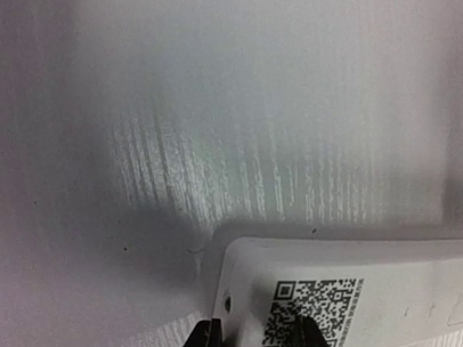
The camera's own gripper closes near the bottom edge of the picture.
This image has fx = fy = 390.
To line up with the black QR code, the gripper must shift right.
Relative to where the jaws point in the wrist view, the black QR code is 0.5 cm up.
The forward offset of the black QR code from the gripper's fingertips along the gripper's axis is 0.8 cm.
